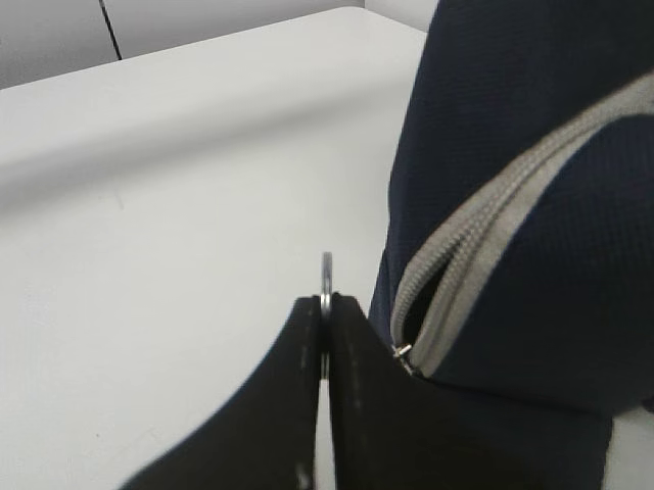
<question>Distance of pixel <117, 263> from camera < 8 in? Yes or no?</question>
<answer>no</answer>
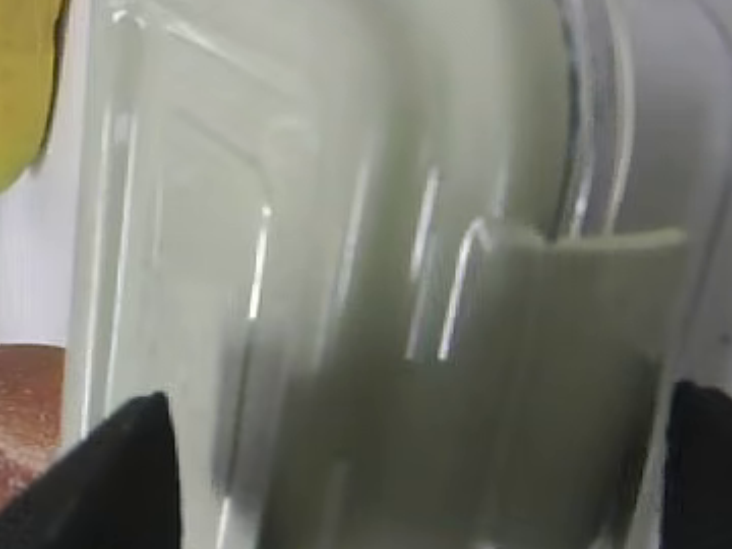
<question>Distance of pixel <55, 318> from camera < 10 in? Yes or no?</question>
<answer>no</answer>
